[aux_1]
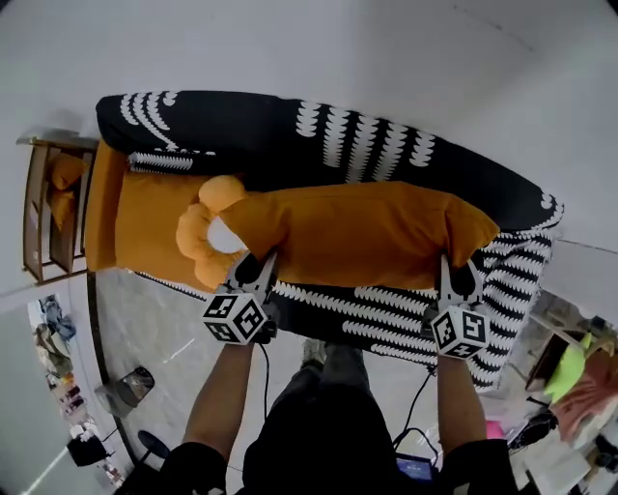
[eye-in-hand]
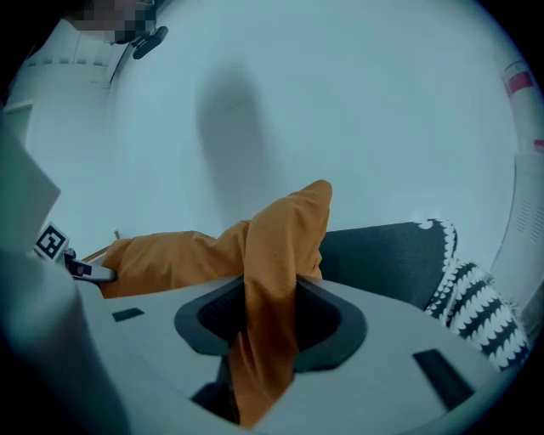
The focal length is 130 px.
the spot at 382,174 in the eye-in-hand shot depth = 227 mm
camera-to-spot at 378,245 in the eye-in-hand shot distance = 235 mm
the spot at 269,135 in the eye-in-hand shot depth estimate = 281 mm
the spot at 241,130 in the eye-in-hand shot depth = 297 mm
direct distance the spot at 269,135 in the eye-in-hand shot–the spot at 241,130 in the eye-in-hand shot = 81 mm
